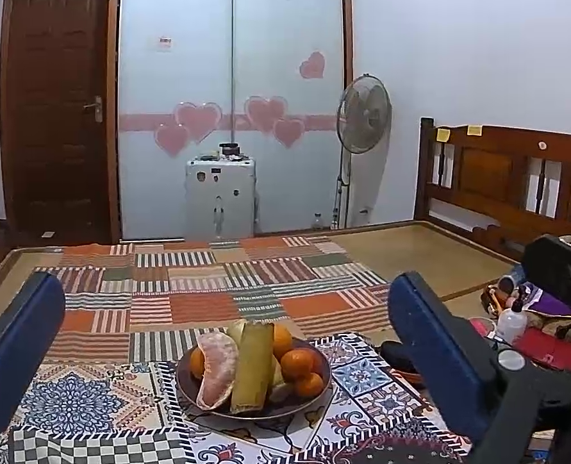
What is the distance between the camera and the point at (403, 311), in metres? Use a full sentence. The point at (403, 311) sits 0.116 m from the camera.
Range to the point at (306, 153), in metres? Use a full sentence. From the viewpoint of this photo, the point at (306, 153) is 2.503 m away.
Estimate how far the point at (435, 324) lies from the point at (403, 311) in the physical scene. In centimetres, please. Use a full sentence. The point at (403, 311) and the point at (435, 324) are 1.6 cm apart.
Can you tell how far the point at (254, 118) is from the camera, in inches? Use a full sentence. From the viewpoint of this photo, the point at (254, 118) is 91.6 in away.
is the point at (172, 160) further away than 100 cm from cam yes
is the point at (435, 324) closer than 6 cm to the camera no
